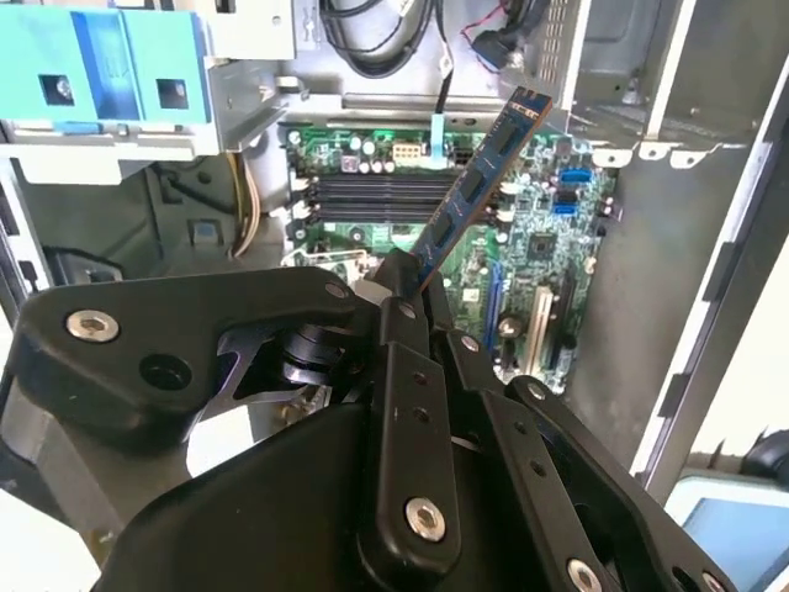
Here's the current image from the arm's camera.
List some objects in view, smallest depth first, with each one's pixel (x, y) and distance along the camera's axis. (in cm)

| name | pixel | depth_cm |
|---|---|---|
| black cable | [335, 36] | 31.6 |
| black cable | [192, 194] | 36.8 |
| green motherboard | [519, 280] | 40.0 |

